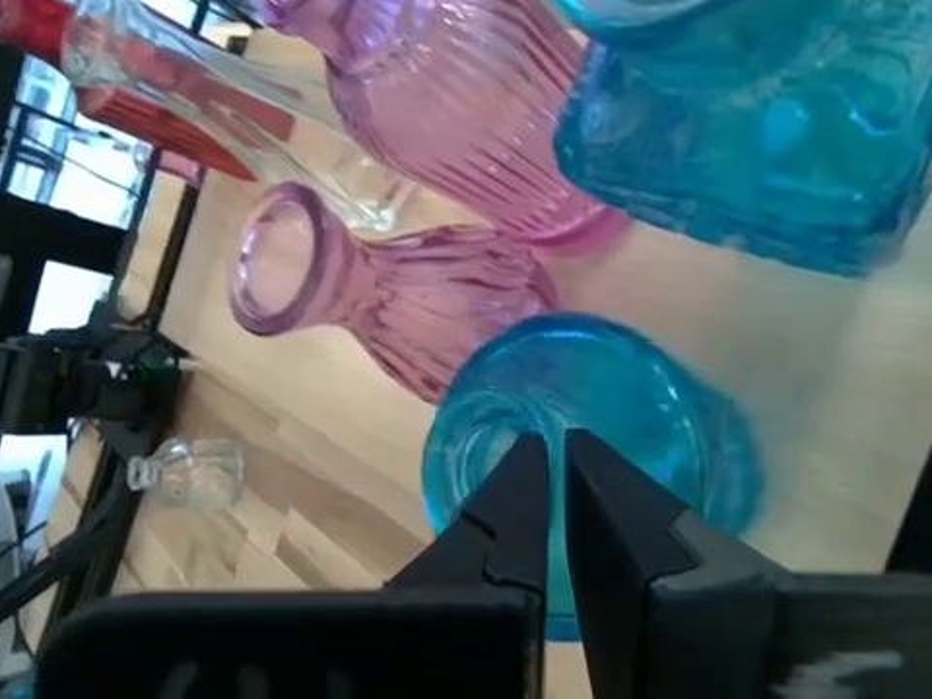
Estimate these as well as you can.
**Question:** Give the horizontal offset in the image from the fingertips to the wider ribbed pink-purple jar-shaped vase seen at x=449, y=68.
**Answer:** 0.021 m left, roughly.

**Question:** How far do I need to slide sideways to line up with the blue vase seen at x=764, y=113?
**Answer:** About 0.034 m right, I think.

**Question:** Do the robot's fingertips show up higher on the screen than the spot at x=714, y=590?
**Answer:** Yes.

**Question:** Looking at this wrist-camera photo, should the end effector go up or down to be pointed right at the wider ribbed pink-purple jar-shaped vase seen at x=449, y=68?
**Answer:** Should be up.

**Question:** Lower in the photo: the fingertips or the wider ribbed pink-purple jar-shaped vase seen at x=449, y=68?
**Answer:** In the photo, the fingertips appear lower than the wider ribbed pink-purple jar-shaped vase seen at x=449, y=68.

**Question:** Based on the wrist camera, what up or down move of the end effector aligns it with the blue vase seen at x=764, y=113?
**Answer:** About 0.056 m up.

